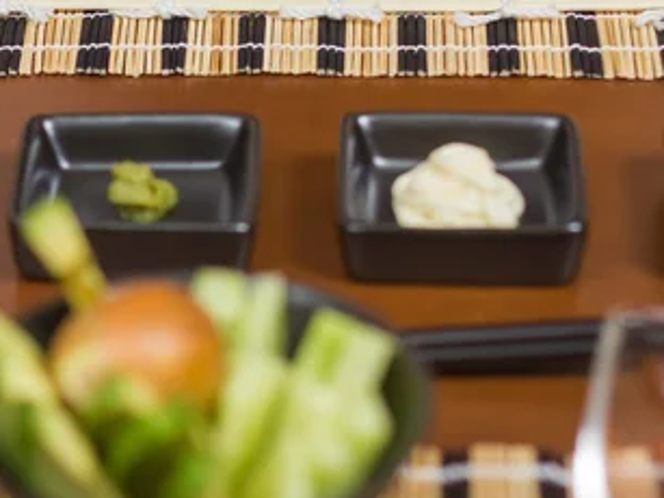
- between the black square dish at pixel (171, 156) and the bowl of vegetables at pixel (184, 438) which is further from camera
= black square dish
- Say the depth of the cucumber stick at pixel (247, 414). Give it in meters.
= 0.667
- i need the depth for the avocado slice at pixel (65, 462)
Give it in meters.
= 0.662
